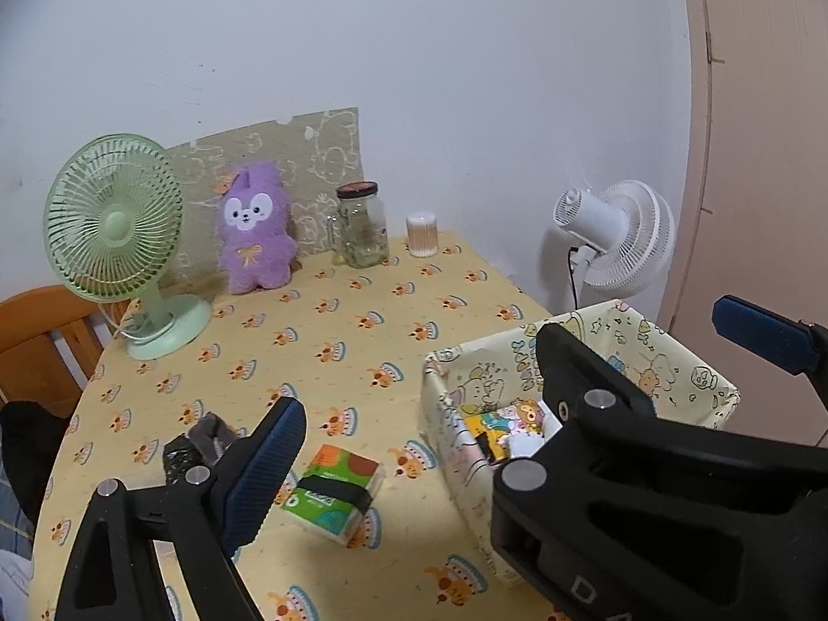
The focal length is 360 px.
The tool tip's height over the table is 6.6 in.
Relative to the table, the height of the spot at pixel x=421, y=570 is 0.0 in.
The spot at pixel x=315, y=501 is 1.0 in above the table.
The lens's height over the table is 10.4 in.
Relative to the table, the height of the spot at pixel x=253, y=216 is 5.0 in.
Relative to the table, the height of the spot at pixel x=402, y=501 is 0.0 in.
